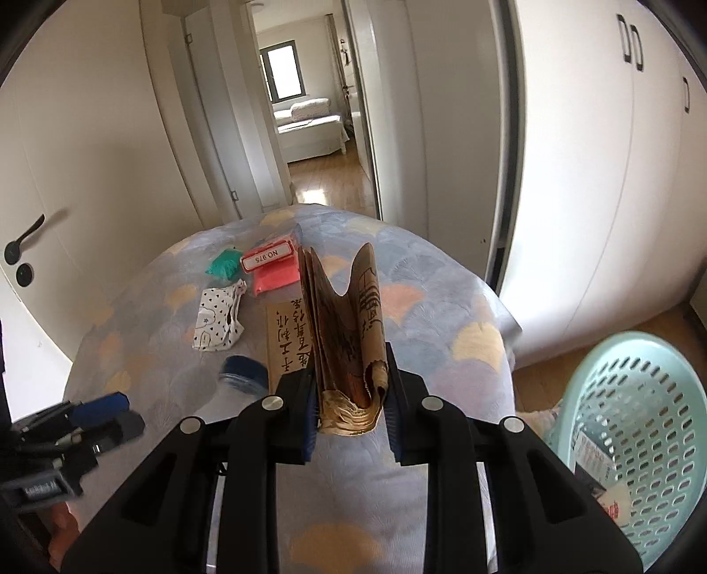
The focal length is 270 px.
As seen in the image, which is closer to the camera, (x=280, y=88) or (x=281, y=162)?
(x=281, y=162)

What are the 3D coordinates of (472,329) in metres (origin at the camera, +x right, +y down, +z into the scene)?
(0.096, 0.034, 0.202)

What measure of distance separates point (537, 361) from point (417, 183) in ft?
2.622

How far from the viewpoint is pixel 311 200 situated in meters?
2.367

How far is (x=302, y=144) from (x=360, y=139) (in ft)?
3.595

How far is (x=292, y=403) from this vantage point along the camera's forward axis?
77 millimetres

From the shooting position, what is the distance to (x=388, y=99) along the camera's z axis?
0.734 metres

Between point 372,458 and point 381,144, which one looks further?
point 381,144

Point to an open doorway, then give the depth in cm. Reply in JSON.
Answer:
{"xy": [309, 111], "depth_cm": 356.3}

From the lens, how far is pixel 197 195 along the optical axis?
1016mm

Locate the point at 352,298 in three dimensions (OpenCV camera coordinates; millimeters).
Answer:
(0, 5, 127)

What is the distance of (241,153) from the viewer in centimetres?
189.5

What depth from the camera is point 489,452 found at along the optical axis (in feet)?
0.207

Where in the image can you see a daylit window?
[285,73]

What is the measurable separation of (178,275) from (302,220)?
0.669 feet

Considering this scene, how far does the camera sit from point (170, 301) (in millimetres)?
302

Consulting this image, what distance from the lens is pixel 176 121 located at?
0.816 m

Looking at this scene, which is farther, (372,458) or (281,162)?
(281,162)

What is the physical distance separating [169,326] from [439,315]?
11.53 inches
